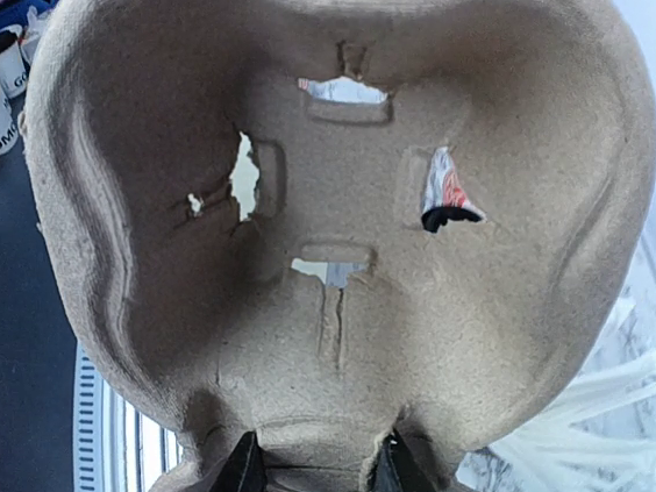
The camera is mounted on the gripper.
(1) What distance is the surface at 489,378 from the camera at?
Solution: 8.0 cm
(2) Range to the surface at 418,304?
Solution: 10.1 cm
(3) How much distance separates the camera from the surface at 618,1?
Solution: 50.0 cm
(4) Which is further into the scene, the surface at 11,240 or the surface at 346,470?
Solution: The surface at 11,240
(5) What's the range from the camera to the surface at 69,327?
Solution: 40.7 cm
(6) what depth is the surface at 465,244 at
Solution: 9.0 cm
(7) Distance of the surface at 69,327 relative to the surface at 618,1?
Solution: 100.1 cm
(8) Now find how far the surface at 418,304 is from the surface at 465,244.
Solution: 2.0 cm
